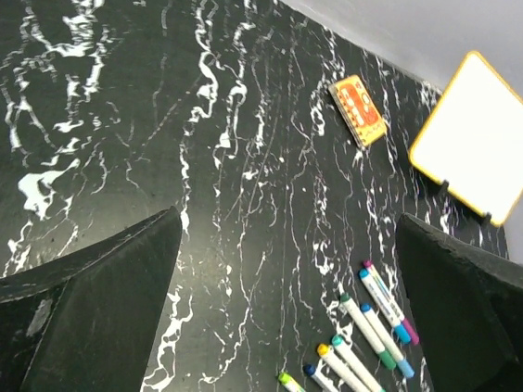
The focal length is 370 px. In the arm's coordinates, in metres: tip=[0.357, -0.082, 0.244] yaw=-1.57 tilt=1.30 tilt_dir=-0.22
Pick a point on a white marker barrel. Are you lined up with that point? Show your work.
White marker barrel: pixel (340, 346)
Where the gripper would land if lowered vertically: (129, 264)
Offset right in the picture ~ 0.249 m
Offset up in the picture ~ -0.079 m
Picture right, in the arm's axes = (cos(yaw), sin(yaw)) = (cos(-1.57), sin(-1.57)) = (0.001, -1.000)
Picture up, in the arm's axes = (-sin(yaw), cos(yaw)) = (1.000, 0.001)
Move = offset right * picture right + offset up * picture up = 0.249 * (0.001, -1.000) + (-0.079) * (1.000, 0.001) = (-0.079, -0.249) m
New position = tip + move = (0.357, -0.082) + (-0.079, -0.249) = (0.278, -0.331) m
Length of the move = sqrt((-0.079)**2 + (-0.249)**2) = 0.261 m
Lined up (within 0.02 m)? 0.261 >= 0.02, so no
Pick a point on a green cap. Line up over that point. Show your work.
Green cap: pixel (386, 357)
Where the gripper would land if lowered vertically: (129, 264)
Offset right in the picture ~ 0.328 m
Offset up in the picture ~ -0.097 m
Picture right, in the arm's axes = (cos(yaw), sin(yaw)) = (cos(-1.57), sin(-1.57)) = (0.001, -1.000)
Picture up, in the arm's axes = (-sin(yaw), cos(yaw)) = (1.000, 0.001)
Move = offset right * picture right + offset up * picture up = 0.328 * (0.001, -1.000) + (-0.097) * (1.000, 0.001) = (-0.097, -0.328) m
New position = tip + move = (0.357, -0.082) + (-0.097, -0.328) = (0.260, -0.410) m
Length of the move = sqrt((-0.097)**2 + (-0.328)**2) = 0.342 m
Lined up before moving (within 0.02 m)? 0.342 >= 0.02, so no
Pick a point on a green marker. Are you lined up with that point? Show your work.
Green marker: pixel (285, 378)
Where the gripper would land if lowered vertically: (129, 264)
Offset right in the picture ~ 0.168 m
Offset up in the picture ~ -0.106 m
Picture right, in the arm's axes = (cos(yaw), sin(yaw)) = (cos(-1.57), sin(-1.57)) = (0.001, -1.000)
Picture up, in the arm's axes = (-sin(yaw), cos(yaw)) = (1.000, 0.001)
Move = offset right * picture right + offset up * picture up = 0.168 * (0.001, -1.000) + (-0.106) * (1.000, 0.001) = (-0.106, -0.168) m
New position = tip + move = (0.357, -0.082) + (-0.106, -0.168) = (0.251, -0.250) m
Length of the move = sqrt((-0.106)**2 + (-0.168)**2) = 0.199 m
Lined up (within 0.02 m)? 0.199 >= 0.02, so no
